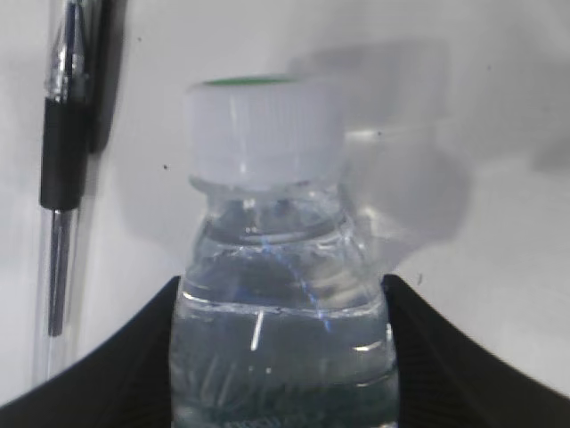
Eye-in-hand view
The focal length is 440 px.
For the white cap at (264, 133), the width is 0.029 meters.
